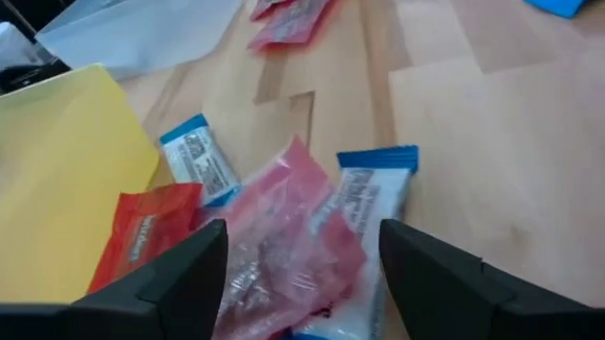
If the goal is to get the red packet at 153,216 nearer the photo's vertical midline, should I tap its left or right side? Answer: left
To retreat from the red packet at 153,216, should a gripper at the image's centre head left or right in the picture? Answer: right
